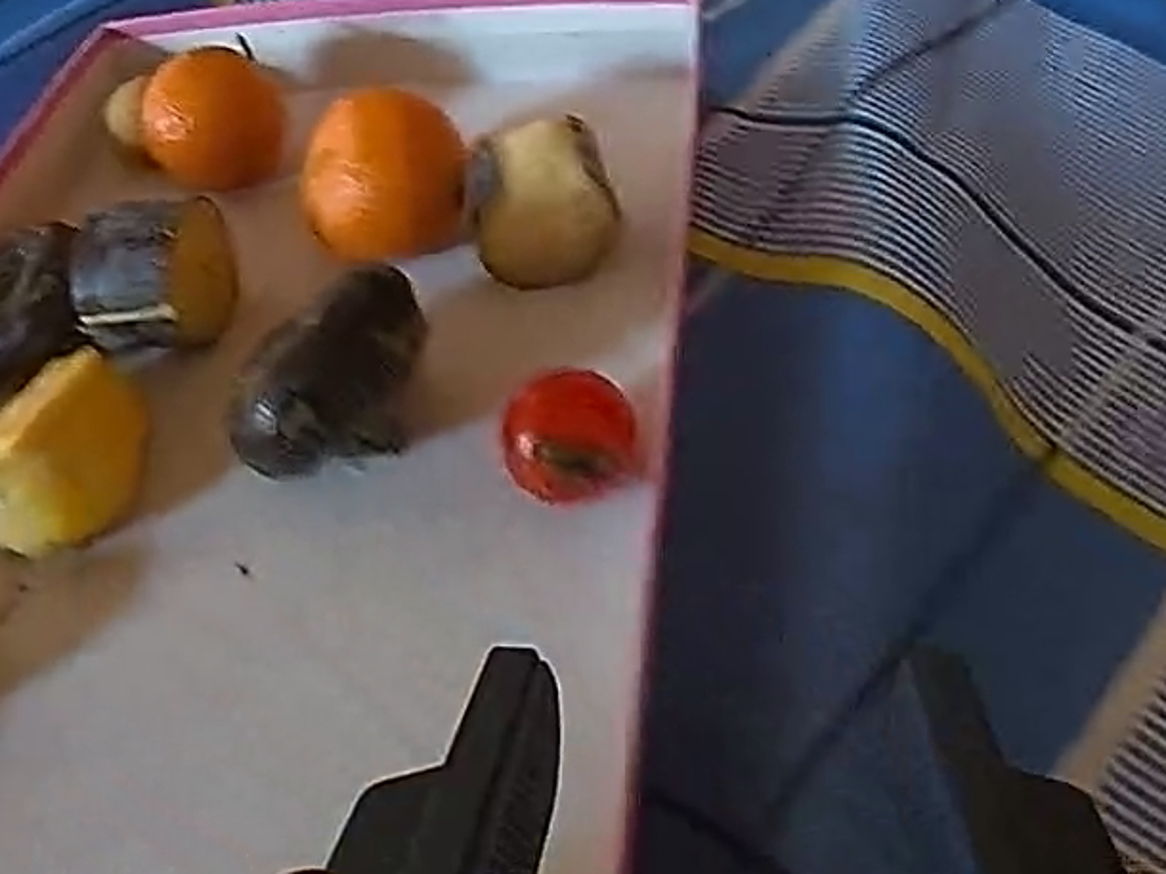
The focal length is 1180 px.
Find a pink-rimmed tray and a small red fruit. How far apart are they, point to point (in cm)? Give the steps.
Pink-rimmed tray: pixel (199, 683), depth ≈ 20.1 cm
Small red fruit: pixel (572, 442), depth ≈ 21.5 cm
Gap across the image ≈ 8.5 cm
Depth gap = 21.5 - 20.1 = 1.4 cm
Straight-line distance = √(gap across the image² + depth gap²) = √(8.5² + 1.4²) = 8.6 cm
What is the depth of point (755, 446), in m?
0.23
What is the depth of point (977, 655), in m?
0.20
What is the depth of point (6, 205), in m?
0.27
